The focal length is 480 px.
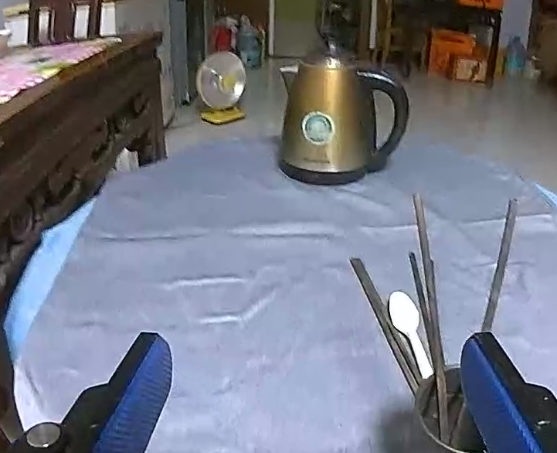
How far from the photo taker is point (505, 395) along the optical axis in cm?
8.7

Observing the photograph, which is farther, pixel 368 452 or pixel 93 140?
pixel 93 140

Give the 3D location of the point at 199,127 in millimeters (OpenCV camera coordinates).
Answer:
(-464, -575, 2700)

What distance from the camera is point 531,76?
4121 mm

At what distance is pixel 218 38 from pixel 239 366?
12.791 ft

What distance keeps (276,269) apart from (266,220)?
4.44 inches

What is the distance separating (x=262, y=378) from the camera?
0.415 meters

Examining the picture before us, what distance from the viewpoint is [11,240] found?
0.555 meters

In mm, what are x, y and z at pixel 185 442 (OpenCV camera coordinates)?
(-78, 176, 353)

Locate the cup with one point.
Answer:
[444, 447]

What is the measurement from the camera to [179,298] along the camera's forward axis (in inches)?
20.17

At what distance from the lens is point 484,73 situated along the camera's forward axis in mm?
3894

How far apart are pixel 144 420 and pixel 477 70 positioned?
447.8 cm

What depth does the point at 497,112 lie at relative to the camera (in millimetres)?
3102

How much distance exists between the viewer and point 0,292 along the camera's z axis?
520 millimetres

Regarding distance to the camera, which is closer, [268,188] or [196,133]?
[268,188]

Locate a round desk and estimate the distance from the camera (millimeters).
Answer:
(237, 273), 551 millimeters

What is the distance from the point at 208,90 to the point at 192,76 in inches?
22.09

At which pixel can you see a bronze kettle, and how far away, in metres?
[341,121], 0.713 metres

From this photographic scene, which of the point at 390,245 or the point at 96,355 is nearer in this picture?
the point at 96,355
